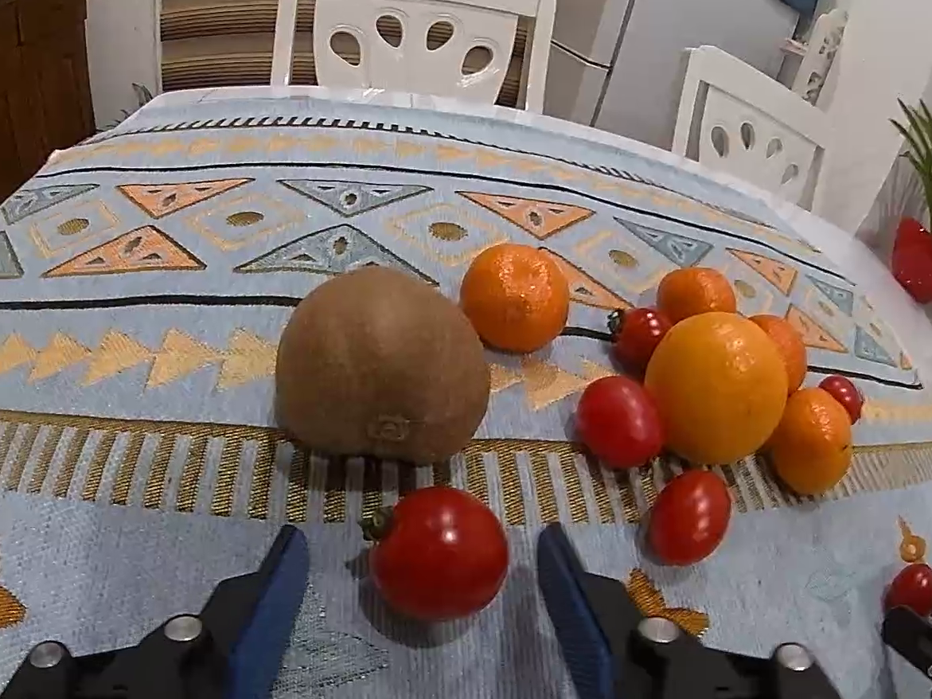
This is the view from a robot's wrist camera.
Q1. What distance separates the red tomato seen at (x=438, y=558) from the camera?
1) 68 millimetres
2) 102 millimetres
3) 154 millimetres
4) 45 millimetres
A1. 2) 102 millimetres

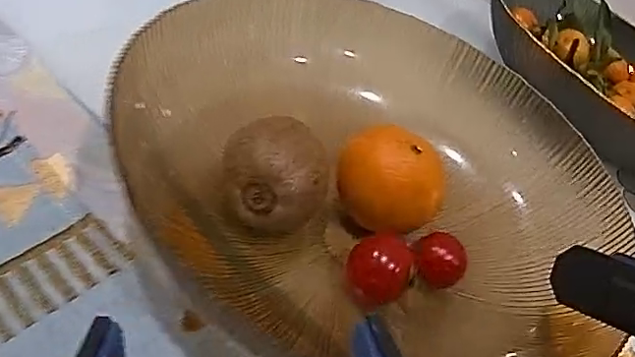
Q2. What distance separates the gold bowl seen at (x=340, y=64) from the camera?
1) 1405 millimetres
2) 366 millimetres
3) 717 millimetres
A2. 2) 366 millimetres

